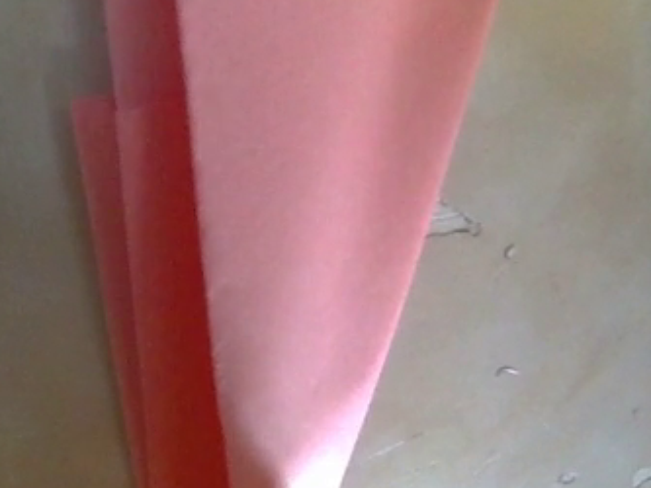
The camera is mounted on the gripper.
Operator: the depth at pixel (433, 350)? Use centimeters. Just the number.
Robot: 9.6
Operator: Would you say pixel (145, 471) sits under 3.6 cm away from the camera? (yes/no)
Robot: no
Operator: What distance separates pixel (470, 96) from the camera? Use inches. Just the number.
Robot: 3.5
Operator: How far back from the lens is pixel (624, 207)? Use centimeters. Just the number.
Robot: 11.1
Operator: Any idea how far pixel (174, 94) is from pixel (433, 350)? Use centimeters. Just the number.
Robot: 4.7
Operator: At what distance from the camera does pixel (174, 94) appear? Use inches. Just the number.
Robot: 2.6
